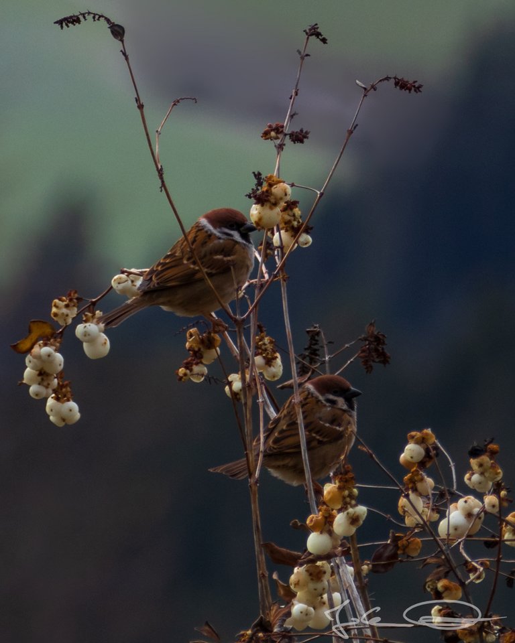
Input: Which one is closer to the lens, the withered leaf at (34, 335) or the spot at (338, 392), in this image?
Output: Looks like the withered leaf at (34, 335).
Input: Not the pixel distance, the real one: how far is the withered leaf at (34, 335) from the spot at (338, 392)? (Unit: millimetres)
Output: Roughly 292 mm in a straight line.
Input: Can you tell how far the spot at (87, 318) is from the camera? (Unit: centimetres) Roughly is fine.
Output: I'd estimate 76 cm.
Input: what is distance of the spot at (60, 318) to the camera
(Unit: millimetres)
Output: Somewhere near 751 mm.
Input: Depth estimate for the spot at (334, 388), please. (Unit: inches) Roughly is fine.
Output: Maybe 38 in.
